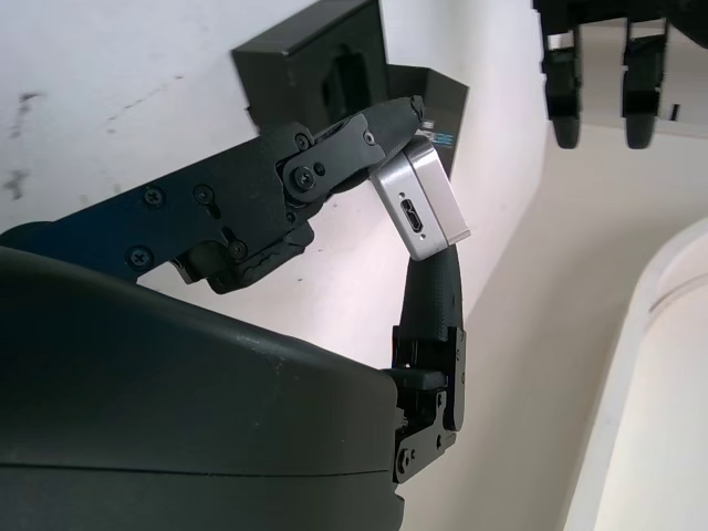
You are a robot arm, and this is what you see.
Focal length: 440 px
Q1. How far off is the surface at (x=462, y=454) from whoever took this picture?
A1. 88.2 centimeters

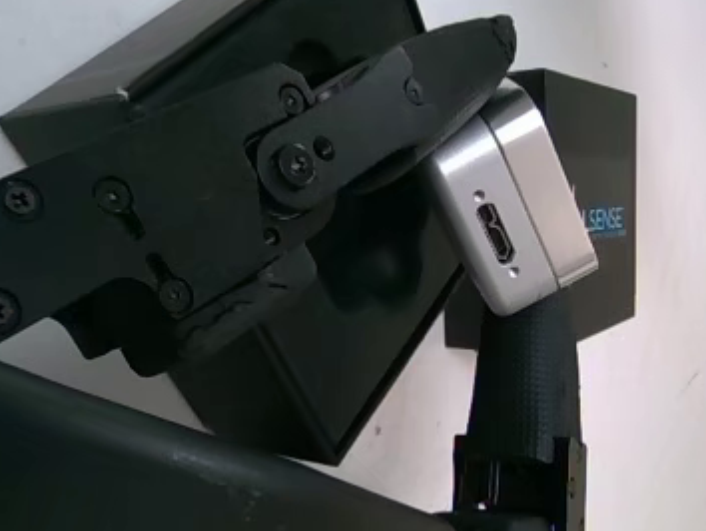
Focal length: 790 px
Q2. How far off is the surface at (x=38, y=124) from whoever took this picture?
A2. 13.9 centimeters

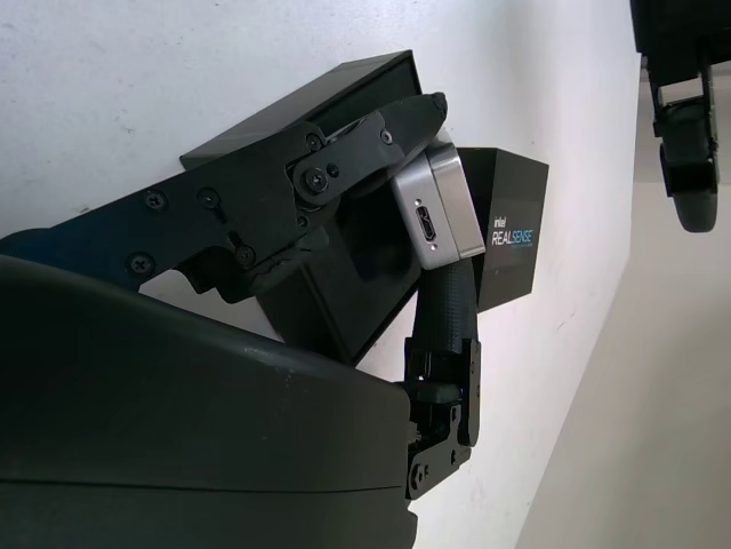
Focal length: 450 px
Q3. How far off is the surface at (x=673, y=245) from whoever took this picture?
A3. 118.6 centimeters

